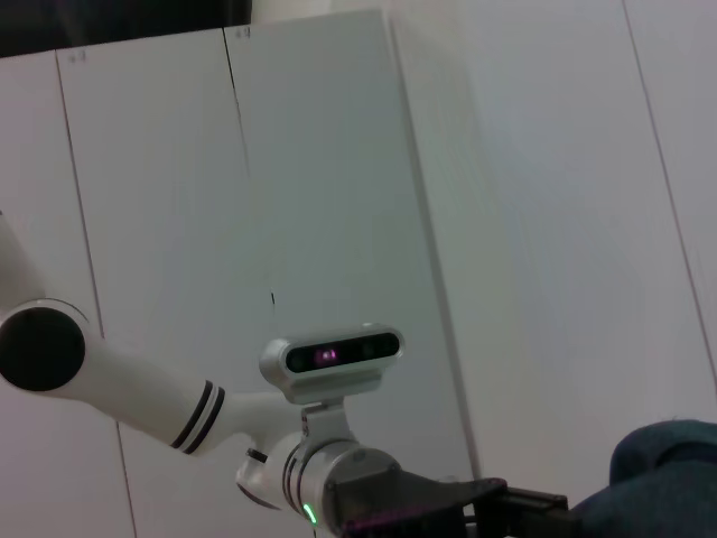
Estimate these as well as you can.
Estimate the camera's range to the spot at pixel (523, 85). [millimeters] About 913 millimeters.
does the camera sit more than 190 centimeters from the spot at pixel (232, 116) Nope.
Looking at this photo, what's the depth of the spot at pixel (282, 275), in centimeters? It's 128.6 centimeters away.
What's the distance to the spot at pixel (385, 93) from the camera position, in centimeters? About 132.9 centimeters from the camera.
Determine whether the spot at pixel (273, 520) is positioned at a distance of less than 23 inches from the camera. Nope.
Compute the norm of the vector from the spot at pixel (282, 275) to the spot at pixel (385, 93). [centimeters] I get 40.8 centimeters.
